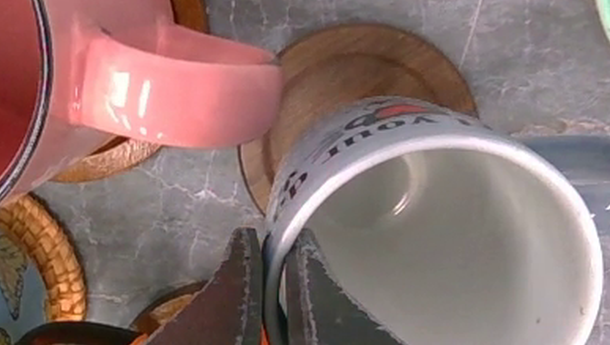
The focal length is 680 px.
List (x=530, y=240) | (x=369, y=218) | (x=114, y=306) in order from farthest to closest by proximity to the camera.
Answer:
(x=114, y=306) > (x=369, y=218) > (x=530, y=240)

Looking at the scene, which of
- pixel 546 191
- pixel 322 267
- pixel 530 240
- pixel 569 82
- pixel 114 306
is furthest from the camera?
pixel 114 306

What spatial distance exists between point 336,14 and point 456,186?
3.54 inches

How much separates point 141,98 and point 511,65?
159mm

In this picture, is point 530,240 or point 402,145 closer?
point 402,145

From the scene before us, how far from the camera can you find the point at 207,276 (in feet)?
0.90

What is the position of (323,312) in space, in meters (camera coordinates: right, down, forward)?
(0.003, 0.020, 0.095)

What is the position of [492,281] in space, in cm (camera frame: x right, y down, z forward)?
(4.6, 2.7, 16.9)

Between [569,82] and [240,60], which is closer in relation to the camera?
[240,60]

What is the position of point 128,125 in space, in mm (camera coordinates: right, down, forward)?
(-36, -10, 138)

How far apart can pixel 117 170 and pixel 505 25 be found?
0.15m

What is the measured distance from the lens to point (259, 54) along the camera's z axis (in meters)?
0.16

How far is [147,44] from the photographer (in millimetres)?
173

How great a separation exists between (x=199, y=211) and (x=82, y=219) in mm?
48

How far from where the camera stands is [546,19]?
24.6 cm

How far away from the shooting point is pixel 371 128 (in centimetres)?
13.8

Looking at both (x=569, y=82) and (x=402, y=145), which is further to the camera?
(x=569, y=82)

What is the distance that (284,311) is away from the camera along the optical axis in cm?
9.6

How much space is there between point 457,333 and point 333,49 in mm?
117

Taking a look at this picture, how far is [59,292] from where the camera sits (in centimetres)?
27.3

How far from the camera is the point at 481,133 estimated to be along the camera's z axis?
0.13 m

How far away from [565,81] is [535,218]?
0.12m

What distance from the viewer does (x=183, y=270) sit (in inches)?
10.83
